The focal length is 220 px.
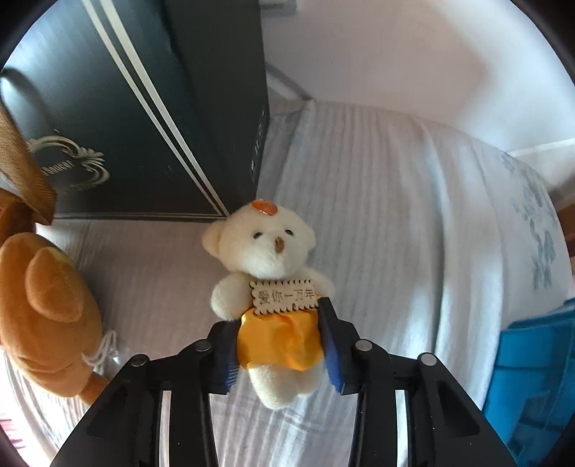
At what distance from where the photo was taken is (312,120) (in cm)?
17.5

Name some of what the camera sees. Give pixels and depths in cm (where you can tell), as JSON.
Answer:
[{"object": "blue bin", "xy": [532, 377]}, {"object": "dark gift box", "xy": [144, 108], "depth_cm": 5.4}, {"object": "large brown plush bear", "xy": [43, 305]}, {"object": "small white teddy bear", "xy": [266, 252], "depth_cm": 10.6}]

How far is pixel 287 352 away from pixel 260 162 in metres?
0.137

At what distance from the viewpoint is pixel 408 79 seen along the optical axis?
121 millimetres

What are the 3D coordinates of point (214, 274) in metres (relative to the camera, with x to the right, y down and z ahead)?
(-0.047, 0.020, 0.143)

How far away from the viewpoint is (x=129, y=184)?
0.103 m

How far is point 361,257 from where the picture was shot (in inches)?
5.53

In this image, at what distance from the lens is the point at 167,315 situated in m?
0.134

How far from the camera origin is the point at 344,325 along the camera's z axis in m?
0.092

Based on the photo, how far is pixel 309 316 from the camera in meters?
0.103

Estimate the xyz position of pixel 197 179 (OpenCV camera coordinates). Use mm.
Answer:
(-43, -32, 101)

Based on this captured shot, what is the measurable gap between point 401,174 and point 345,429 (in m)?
0.198

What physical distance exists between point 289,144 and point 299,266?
11.1 centimetres

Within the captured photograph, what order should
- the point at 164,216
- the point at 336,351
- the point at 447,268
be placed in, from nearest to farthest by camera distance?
the point at 336,351 < the point at 447,268 < the point at 164,216

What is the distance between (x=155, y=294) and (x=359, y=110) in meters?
0.235

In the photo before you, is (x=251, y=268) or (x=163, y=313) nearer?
(x=251, y=268)

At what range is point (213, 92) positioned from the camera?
68mm

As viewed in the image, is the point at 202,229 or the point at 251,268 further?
the point at 202,229
